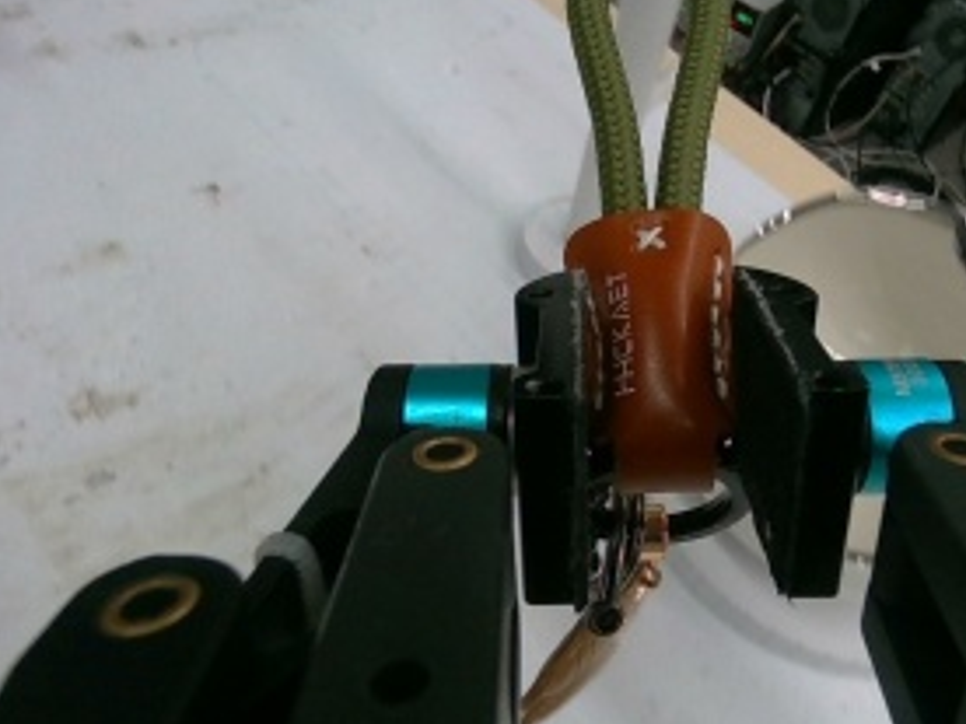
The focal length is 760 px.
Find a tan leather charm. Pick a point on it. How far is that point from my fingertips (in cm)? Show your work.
Where the fingertips would meet: at (657, 421), depth ~ 11.2 cm
Tan leather charm: at (652, 257), depth ~ 11.3 cm
Ahead = object depth - fingertip depth = 11.3 - 11.2 = 0.1 cm
Right of the fingertips ~ -0.1 cm
Down from the fingertips ~ -2.4 cm
Straight-line distance = sqrt(ahead**2 + right**2 + down**2) = sqrt(0.1**2 + (-0.1)**2 + (-2.4)**2) = 2.4 cm
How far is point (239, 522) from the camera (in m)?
0.253
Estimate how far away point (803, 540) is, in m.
0.088
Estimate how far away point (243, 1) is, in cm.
42.4
